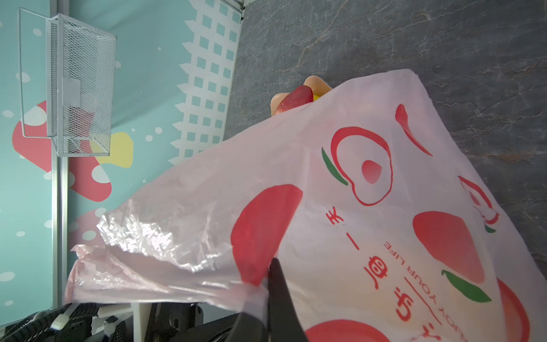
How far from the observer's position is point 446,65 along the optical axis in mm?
253

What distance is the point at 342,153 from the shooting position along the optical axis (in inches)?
6.79

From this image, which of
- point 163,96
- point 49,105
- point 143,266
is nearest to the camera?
point 143,266

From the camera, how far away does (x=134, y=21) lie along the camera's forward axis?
1.708 feet

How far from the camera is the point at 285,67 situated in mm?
474

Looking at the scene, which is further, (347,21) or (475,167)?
(347,21)

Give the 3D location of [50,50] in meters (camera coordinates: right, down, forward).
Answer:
(-0.467, -0.226, 0.408)

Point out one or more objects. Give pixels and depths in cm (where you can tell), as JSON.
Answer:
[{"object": "tan dish", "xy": [318, 83], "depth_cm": 32.4}, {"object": "red fruit", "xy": [297, 97], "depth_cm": 29.0}, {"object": "bag", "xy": [354, 207]}]

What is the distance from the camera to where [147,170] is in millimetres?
645

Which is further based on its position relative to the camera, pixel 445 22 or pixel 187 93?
pixel 187 93

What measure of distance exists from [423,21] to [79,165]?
819 millimetres

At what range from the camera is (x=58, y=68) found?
0.378 metres

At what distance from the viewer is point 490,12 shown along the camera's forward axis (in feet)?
0.743

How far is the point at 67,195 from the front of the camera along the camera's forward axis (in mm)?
527

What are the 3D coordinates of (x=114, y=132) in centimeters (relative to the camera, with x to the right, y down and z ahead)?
(-45.2, -8.5, 56.2)

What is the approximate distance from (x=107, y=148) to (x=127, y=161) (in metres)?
0.157

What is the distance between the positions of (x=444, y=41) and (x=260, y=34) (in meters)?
0.437

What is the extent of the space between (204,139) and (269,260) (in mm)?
715
